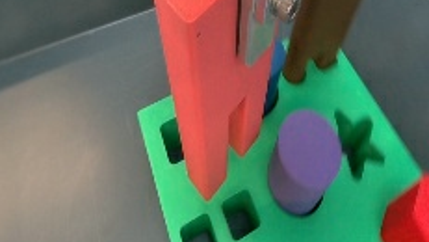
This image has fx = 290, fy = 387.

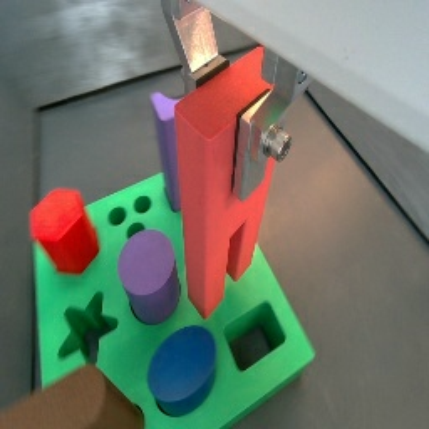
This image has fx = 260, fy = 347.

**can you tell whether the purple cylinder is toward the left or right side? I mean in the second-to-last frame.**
Right

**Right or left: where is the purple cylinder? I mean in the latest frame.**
Left

